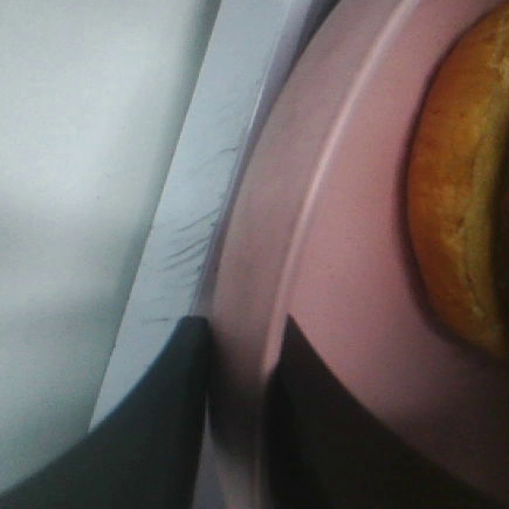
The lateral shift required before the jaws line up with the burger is 6.8 centimeters right.
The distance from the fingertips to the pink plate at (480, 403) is 12.3 centimeters.
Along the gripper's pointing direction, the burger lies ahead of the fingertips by 3.6 centimeters.
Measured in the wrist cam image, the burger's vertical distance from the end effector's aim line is 2.9 centimeters up.
